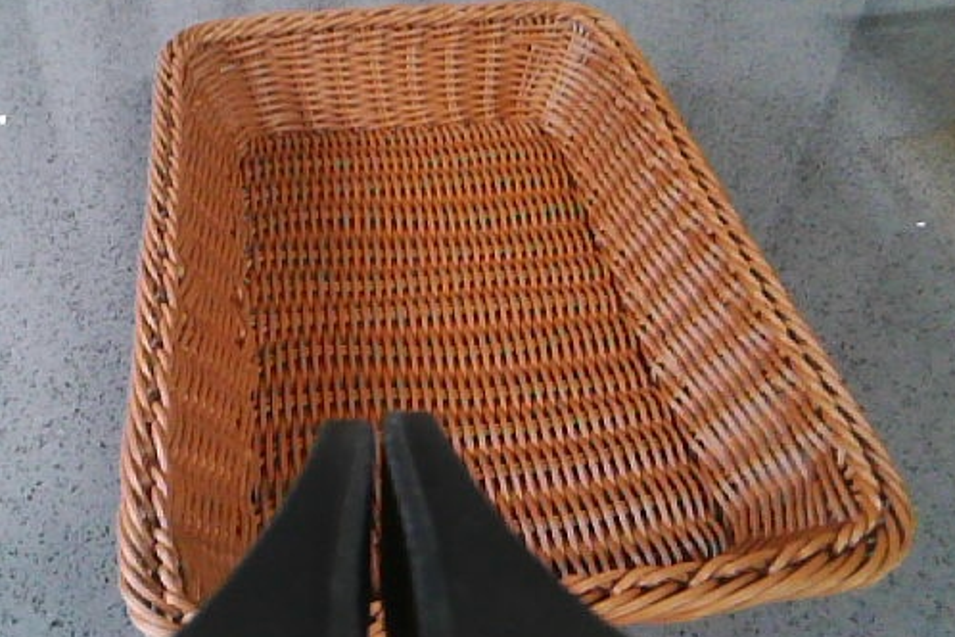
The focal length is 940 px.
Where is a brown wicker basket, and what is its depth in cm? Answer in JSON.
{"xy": [455, 212], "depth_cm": 46.4}
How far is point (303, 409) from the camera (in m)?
0.375
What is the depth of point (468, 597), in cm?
7.3
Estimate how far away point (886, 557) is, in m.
0.279
